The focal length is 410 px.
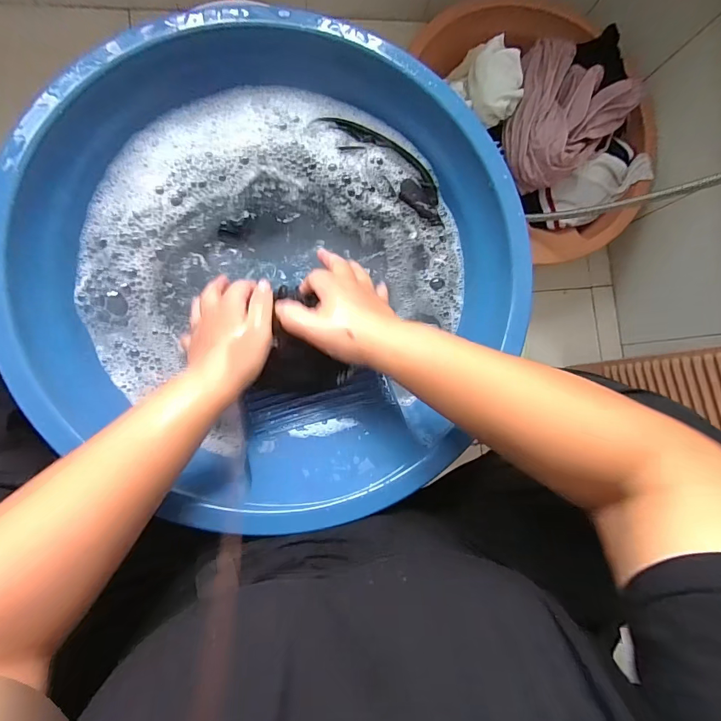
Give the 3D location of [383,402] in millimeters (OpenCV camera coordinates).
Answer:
(24, 43, 417)

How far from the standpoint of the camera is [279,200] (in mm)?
452

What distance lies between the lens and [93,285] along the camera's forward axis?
1.356ft

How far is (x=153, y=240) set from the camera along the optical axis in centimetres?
42.6

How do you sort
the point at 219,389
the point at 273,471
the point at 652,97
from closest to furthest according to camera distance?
the point at 219,389, the point at 273,471, the point at 652,97

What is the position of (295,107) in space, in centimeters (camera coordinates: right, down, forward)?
(-7.1, -27.8, 45.1)

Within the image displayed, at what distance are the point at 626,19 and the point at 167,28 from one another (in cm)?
90.3

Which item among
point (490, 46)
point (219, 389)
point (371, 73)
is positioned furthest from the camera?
point (490, 46)

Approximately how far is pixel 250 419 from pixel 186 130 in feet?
1.020

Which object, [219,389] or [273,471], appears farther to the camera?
[273,471]

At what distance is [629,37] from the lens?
2.679 feet

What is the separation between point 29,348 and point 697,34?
1093 mm

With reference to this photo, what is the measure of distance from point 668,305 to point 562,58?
0.486m

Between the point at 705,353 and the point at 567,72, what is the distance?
51.7 centimetres

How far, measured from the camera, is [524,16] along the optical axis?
740mm

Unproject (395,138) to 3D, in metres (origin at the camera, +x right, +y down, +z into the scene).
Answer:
(0.040, -0.252, 0.465)

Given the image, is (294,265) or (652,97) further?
(652,97)

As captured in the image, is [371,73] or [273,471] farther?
[371,73]

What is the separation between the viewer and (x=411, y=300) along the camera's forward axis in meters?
0.468

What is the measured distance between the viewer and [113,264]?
0.416m

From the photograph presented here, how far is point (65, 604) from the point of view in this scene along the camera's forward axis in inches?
9.11

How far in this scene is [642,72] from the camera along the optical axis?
814mm

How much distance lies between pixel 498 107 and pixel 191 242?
56.0 centimetres
